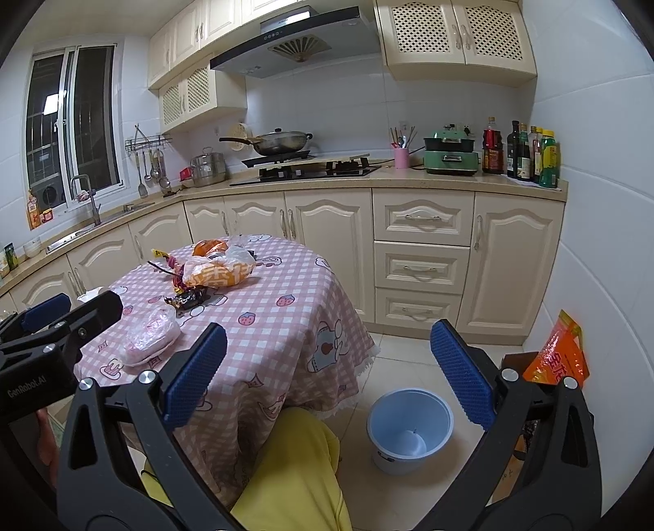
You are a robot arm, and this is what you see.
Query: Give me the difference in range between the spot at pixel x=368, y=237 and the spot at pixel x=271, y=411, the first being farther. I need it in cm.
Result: About 75.2 cm
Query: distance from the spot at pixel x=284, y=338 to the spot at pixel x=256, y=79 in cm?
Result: About 185.7 cm
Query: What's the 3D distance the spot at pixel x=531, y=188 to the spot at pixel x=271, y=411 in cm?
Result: About 102.1 cm
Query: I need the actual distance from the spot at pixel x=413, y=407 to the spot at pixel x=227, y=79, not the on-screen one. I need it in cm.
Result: About 205.8 cm
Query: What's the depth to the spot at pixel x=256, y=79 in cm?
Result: About 147.3 cm
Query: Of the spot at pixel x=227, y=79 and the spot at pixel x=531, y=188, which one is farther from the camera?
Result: The spot at pixel x=227, y=79
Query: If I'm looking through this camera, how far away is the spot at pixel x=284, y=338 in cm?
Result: About 29.8 cm
